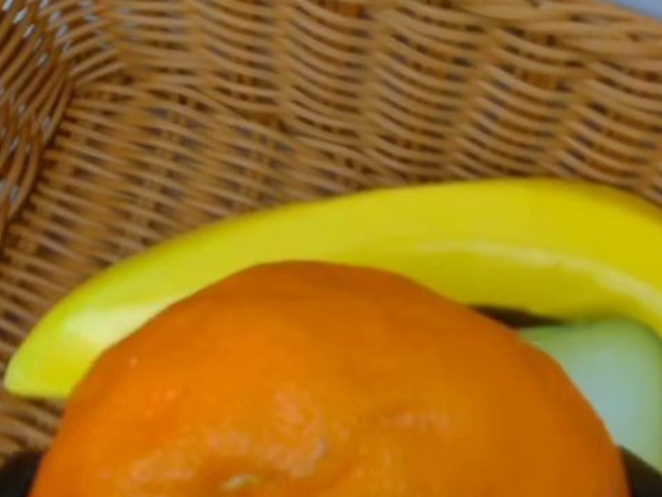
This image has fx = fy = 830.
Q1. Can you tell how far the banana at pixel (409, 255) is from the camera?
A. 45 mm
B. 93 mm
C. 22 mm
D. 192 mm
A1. D

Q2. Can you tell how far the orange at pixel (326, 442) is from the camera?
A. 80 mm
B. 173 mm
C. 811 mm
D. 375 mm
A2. A

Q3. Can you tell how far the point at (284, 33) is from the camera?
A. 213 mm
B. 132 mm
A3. A

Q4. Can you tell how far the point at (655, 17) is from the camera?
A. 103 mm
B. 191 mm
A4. B

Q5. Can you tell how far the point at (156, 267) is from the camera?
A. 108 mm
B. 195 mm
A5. B

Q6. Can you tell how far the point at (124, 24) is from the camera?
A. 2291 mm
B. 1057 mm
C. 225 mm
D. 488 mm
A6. C

